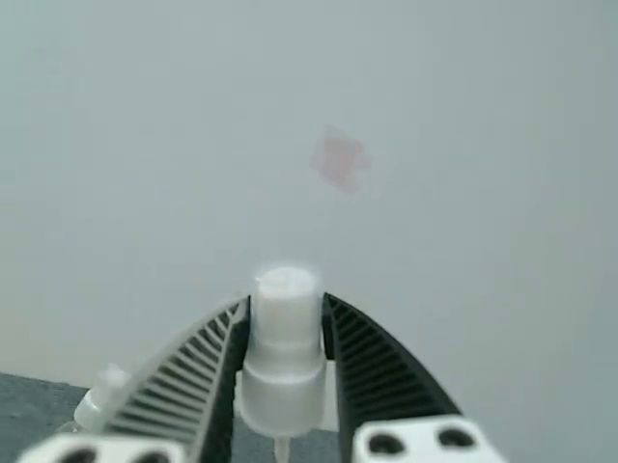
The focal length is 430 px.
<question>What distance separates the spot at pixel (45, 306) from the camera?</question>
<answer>18.7 inches</answer>
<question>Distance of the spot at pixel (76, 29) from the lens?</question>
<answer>17.1 inches</answer>
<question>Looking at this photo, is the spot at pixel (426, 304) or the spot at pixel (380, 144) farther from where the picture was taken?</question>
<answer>the spot at pixel (426, 304)</answer>
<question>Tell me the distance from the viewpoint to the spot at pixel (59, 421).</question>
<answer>18.1 inches</answer>
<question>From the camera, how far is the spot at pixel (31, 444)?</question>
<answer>16.2 inches</answer>
